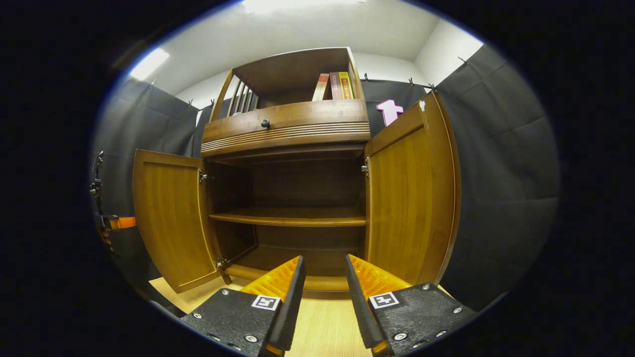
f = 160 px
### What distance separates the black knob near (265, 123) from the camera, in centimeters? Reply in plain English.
Around 41.1 cm.

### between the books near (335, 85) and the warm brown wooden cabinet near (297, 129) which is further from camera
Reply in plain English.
It's the books.

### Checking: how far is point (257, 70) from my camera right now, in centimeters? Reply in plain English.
The depth is 63.3 cm.

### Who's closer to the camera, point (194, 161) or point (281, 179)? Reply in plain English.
Point (194, 161) is in front.

